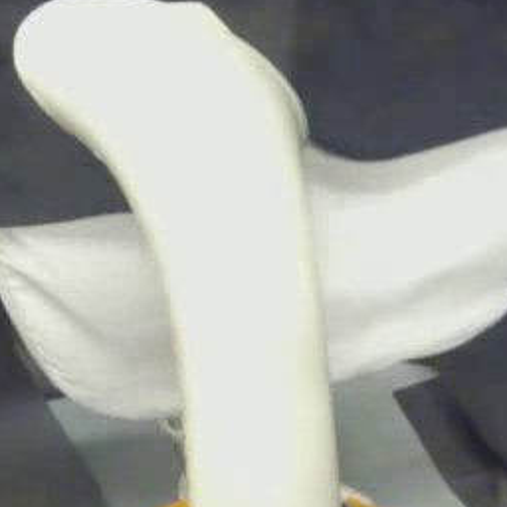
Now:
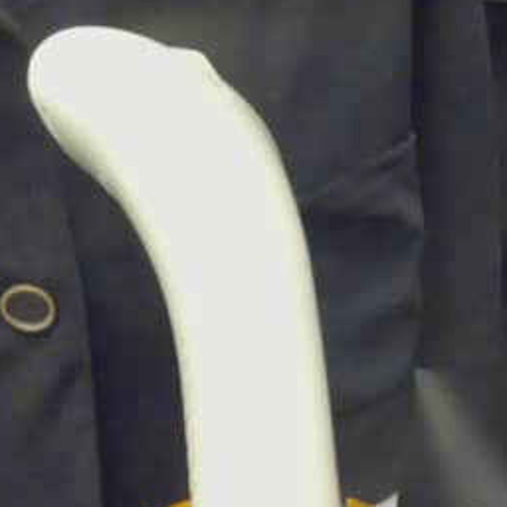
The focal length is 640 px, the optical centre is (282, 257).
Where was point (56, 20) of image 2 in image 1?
out of view
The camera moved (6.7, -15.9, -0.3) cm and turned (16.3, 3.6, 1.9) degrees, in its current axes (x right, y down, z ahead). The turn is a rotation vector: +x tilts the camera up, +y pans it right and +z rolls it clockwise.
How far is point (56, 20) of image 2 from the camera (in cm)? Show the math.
Match in image 1: out of view, so can't triangulate
Depth ≈ 20.2 cm
